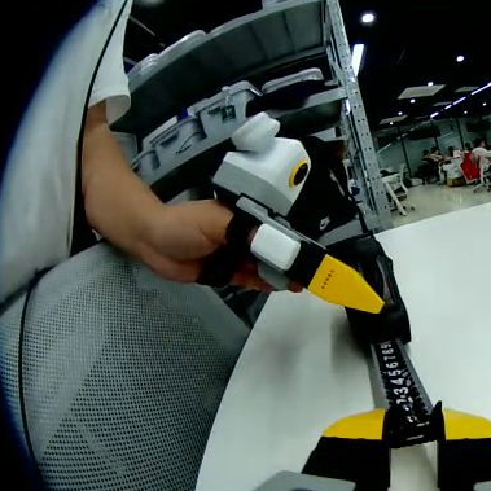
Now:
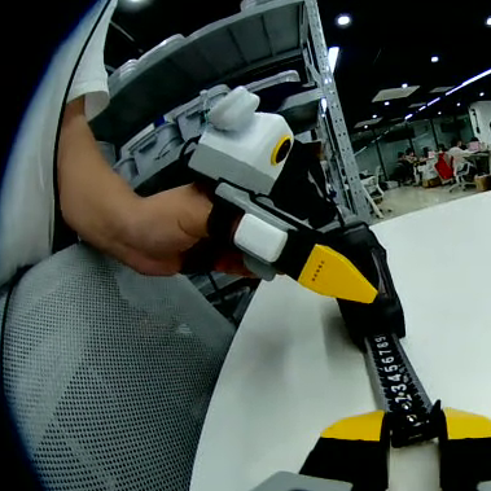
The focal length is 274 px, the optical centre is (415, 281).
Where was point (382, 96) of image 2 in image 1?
[408, 94]
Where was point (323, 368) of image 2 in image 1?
[330, 369]
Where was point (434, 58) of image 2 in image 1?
[460, 58]
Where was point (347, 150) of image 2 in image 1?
[369, 150]
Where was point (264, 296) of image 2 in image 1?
[278, 297]
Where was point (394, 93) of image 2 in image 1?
[420, 91]
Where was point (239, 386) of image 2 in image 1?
[250, 385]
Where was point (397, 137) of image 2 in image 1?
[422, 135]
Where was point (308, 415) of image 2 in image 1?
[314, 413]
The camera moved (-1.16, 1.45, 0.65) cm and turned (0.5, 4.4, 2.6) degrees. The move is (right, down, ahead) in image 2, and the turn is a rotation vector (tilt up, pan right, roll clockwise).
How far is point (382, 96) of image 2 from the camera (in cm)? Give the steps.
In image 1: (408, 94)
Lens distortion: too large to triangulate
Depth by eye: about 471.7 cm
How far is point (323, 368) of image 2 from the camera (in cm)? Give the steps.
In image 1: (330, 369)
Lens distortion: too large to triangulate
Depth by eye: about 19.2 cm
